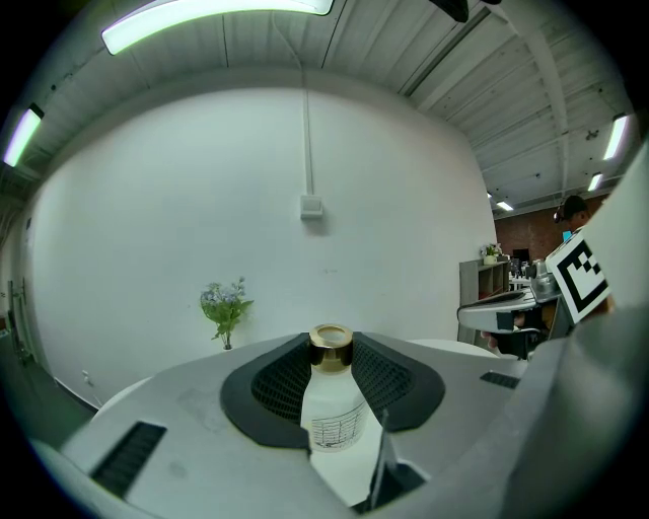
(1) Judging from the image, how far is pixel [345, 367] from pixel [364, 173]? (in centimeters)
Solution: 78.1 cm.
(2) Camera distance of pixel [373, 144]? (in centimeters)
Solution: 71.1 cm.
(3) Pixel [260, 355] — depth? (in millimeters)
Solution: 68 mm.
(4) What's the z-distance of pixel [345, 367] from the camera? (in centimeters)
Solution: 9.9 cm.
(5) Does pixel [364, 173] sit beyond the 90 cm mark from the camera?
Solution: No.
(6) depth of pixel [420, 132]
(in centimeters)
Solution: 85.3 cm.
